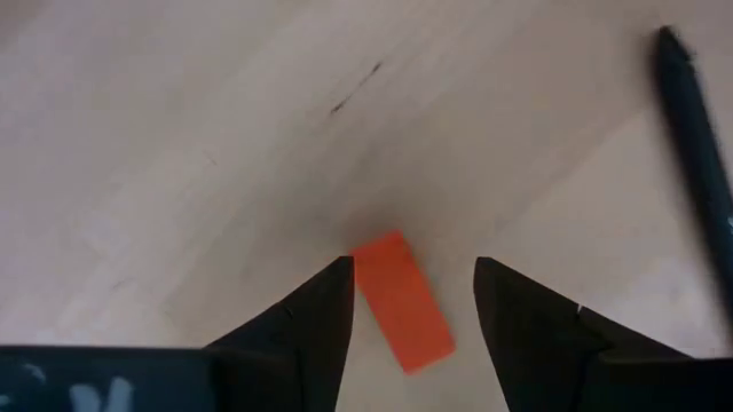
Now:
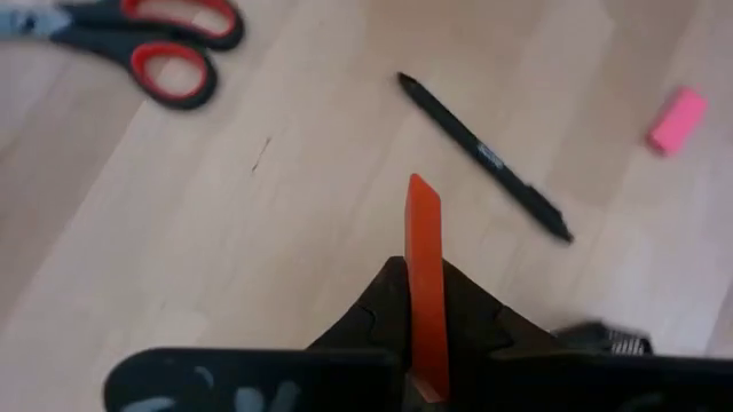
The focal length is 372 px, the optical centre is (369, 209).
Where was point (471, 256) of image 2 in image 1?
hidden
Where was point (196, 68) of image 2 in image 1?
out of view
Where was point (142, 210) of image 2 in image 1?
[116, 115]
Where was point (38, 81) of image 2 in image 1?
out of view
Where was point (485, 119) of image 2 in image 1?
out of view
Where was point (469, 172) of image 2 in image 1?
[681, 247]
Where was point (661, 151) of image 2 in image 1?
out of view
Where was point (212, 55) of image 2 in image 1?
out of view
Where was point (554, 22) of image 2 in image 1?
out of view
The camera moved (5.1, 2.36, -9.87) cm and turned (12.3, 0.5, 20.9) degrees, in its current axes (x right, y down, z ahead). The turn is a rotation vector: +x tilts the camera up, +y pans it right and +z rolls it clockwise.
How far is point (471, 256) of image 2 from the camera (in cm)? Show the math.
Same point in image 1: hidden, so can't triangulate
Depth by eye ~ 22.4 cm
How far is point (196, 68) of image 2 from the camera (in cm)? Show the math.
Same point in image 1: out of view, so can't triangulate
Depth by eye ~ 21.4 cm
